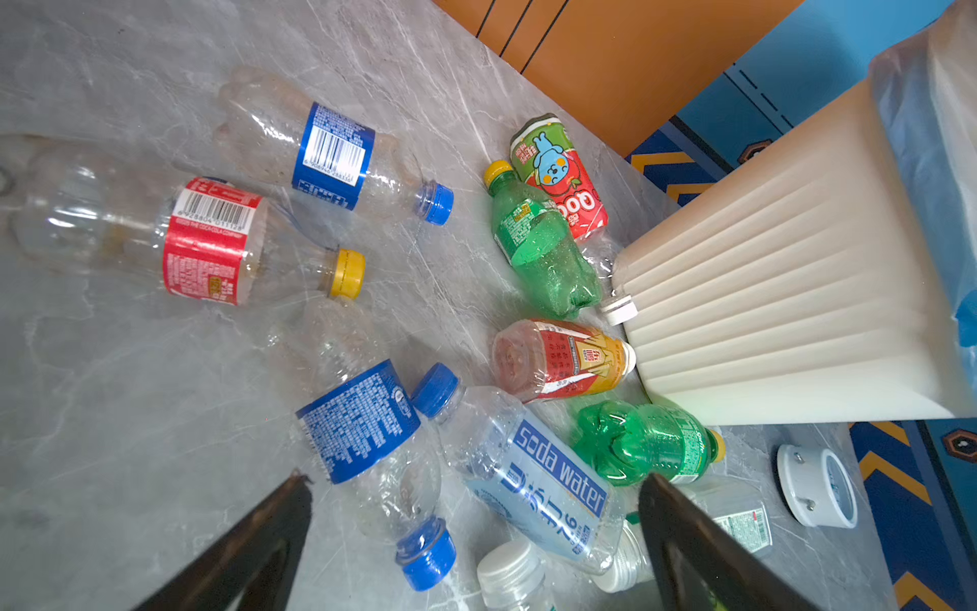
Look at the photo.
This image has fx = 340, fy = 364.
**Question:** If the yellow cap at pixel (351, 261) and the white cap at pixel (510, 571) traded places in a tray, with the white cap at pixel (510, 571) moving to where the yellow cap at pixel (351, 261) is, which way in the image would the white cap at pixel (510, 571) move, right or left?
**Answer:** Left

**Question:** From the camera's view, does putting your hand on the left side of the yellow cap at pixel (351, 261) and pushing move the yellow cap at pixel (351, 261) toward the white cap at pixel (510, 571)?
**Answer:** Yes

